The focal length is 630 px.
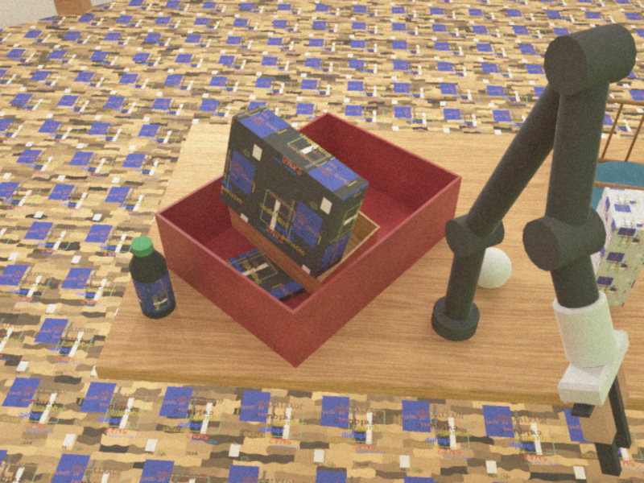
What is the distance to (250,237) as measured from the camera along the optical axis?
1.035 meters

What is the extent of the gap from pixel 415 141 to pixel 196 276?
58.4cm

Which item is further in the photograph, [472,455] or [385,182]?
[472,455]

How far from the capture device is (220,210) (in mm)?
1081

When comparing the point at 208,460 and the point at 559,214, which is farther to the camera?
the point at 208,460

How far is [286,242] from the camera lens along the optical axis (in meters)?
0.932

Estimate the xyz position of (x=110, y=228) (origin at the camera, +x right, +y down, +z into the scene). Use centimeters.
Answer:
(-74.3, -4.7, 221.1)

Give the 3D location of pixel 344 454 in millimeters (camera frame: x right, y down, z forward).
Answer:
(56, 538, 1588)

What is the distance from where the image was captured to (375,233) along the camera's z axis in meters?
0.984

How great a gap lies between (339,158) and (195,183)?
28.5cm

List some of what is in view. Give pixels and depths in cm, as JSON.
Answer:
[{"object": "ball", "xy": [494, 269], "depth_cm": 97.5}, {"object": "bottle", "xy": [151, 279], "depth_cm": 91.6}, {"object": "box", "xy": [291, 189], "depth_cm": 87.4}]

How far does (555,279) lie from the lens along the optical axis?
2.066 ft

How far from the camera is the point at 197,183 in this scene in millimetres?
1221

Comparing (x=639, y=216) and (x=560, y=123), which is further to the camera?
(x=639, y=216)

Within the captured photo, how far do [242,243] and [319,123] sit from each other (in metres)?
0.274

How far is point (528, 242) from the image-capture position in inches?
24.79

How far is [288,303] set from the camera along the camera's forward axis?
0.993m

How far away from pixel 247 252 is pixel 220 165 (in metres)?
0.278
